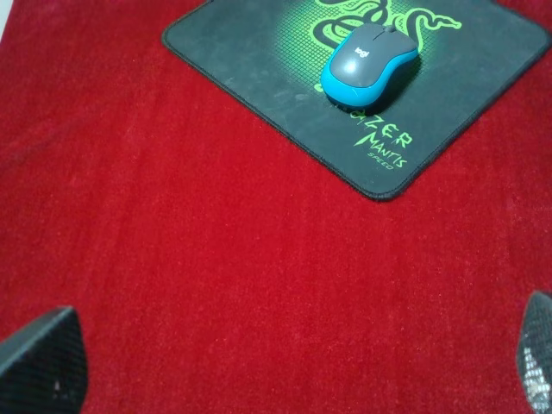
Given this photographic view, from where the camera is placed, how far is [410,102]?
44.3cm

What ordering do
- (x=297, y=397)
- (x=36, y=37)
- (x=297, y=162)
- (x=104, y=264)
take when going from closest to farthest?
(x=297, y=397), (x=104, y=264), (x=297, y=162), (x=36, y=37)

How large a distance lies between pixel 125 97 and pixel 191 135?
0.08 metres

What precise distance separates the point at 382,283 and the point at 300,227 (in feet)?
0.24

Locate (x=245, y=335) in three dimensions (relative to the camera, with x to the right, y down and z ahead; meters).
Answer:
(-0.020, 0.088, 0.350)

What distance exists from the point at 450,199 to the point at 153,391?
24.9 centimetres

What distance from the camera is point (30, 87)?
0.48 metres

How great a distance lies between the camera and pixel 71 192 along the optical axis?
16.38 inches

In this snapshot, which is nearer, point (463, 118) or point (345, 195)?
point (345, 195)

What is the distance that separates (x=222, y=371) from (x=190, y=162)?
169 millimetres

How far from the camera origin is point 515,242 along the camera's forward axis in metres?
0.38

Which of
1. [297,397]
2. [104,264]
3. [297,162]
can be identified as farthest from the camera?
[297,162]

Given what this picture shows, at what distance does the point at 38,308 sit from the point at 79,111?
0.18 meters

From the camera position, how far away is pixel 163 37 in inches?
19.65

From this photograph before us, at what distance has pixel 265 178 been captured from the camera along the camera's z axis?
1.359 ft

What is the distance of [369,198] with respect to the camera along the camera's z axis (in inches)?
15.72

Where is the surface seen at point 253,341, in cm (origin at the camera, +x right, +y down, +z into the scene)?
(-1.5, 9.1, 34.8)

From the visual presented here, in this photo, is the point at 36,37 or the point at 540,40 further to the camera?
the point at 36,37

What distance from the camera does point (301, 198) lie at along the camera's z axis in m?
0.40

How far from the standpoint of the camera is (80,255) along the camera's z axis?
1.270ft

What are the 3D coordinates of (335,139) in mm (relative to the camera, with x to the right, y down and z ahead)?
(49, -53, 427)

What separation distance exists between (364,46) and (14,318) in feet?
1.09
